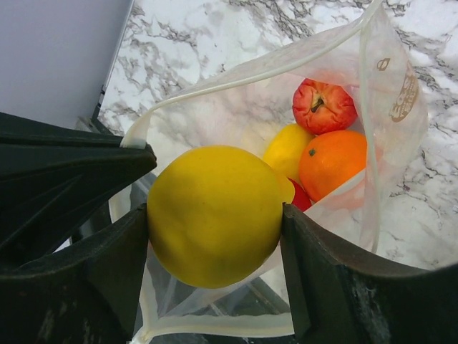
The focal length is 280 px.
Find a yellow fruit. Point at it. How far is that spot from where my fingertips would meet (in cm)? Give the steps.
Where the fingertips would meet: pixel (220, 211), depth ≈ 14.9 cm
Yellow fruit: pixel (213, 204), depth ≈ 11.6 cm
Ahead = object depth - fingertip depth = 11.6 - 14.9 = -3.3 cm
Right of the fingertips ≈ -0.1 cm
Down from the fingertips ≈ -0.7 cm
Total distance = sqrt(ahead^2 + right^2 + down^2) = sqrt((-3.3)^2 + (-0.1)^2 + (-0.7)^2) = 3.4 cm
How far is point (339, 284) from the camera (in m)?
0.066
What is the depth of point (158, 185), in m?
0.130
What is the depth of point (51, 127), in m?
0.119
